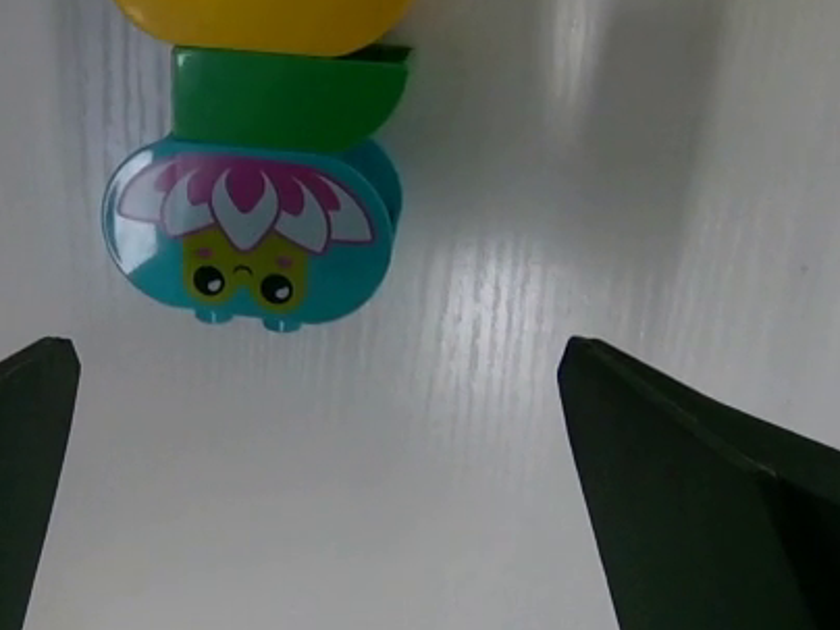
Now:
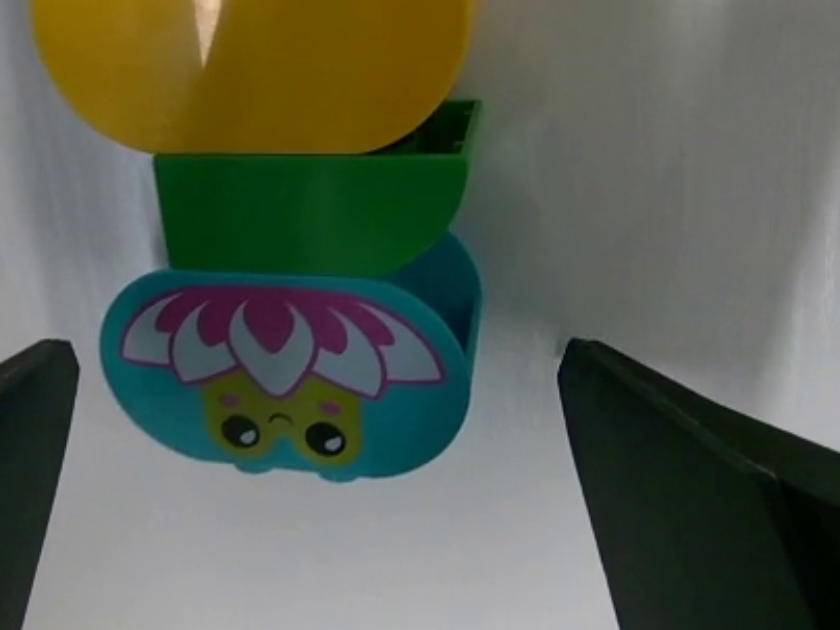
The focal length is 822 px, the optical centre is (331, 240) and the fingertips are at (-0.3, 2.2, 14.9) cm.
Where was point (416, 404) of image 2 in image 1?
[351, 260]
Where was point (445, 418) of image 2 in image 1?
[371, 273]
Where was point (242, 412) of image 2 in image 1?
[212, 263]
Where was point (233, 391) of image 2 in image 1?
[208, 245]
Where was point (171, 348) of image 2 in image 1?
[163, 206]
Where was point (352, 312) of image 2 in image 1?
[310, 181]
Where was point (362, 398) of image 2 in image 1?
[310, 253]
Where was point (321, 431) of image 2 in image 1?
[274, 281]
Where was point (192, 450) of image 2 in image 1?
[165, 297]
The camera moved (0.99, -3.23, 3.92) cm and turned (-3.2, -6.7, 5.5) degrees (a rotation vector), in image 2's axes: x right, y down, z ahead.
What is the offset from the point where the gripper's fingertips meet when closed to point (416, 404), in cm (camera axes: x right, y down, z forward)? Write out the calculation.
Match in image 1: (351, 260)
Lens distortion: small
Corrected for the turn = (351, 260) rotated by (3.2, 6.7, -5.5) degrees = (447, 207)
Shift in y = 207 - 404 = -197 px
Pixels from centre = 207 - 240 = -33 px
Depth = (focal length · move down - pixels from centre · move ahead) / shift = (822 · (-3.23) - (-33) · 3.92) / (-197) = (-2655.06 - (-129.36)) / (-197) = -2525.7 / (-197) = 12.8 cm
Right of the camera = (x - centre x) · depth / focal length = (416 - 331) · 12.8 / 822 = 1.3 cm
Down from the camera = (y - centre y) · depth / focal length = (404 - 240) · 12.8 / 822 = 2.6 cm
From the fingertips = (right, down, depth) - fingertips = (1.3, 2.6, 12.8) - (-0.3, 2.2, 14.9) = (1.6, 0.4, -2.1) cm
Between the fingers? maybe
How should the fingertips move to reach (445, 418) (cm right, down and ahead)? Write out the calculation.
Match in image 1: (371, 273)
Lens distortion: small
Corrected for the turn = (371, 273) rotated by (3.2, 6.7, -5.5) degrees = (469, 219)
Shift in y = 219 - 418 = -199 px
Pixels from centre = 219 - 240 = -21 px
Depth = (focal length · move down - pixels from centre · move ahead) / shift = (822 · (-3.23) - (-21) · 3.92) / (-199) = (-2655.06 - (-82.32)) / (-199) = -2572.74 / (-199) = 12.9 cm
Right of the camera = (x - centre x) · depth / focal length = (445 - 331) · 12.9 / 822 = 1.8 cm
Down from the camera = (y - centre y) · depth / focal length = (418 - 240) · 12.9 / 822 = 2.8 cm
From the fingertips = (right, down, depth) - fingertips = (1.8, 2.8, 12.9) - (-0.3, 2.2, 14.9) = (2.1, 0.6, -2.0) cm
Between the fingers? maybe
